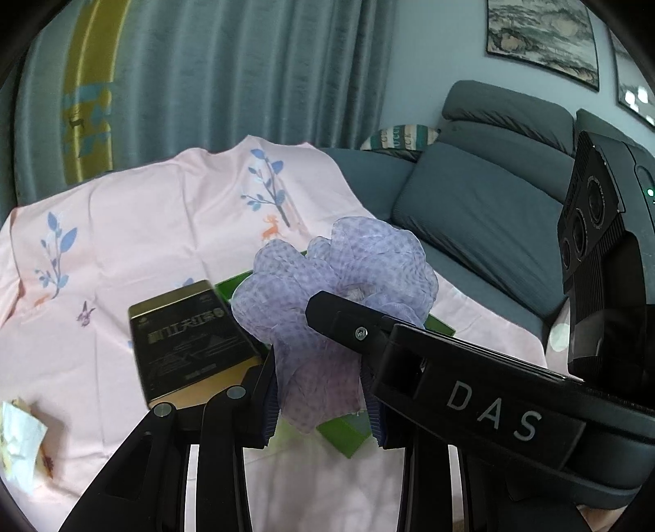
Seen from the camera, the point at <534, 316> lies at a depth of 50 cm.
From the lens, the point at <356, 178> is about 77 cm away.
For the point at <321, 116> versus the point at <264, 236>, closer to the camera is the point at <264, 236>.
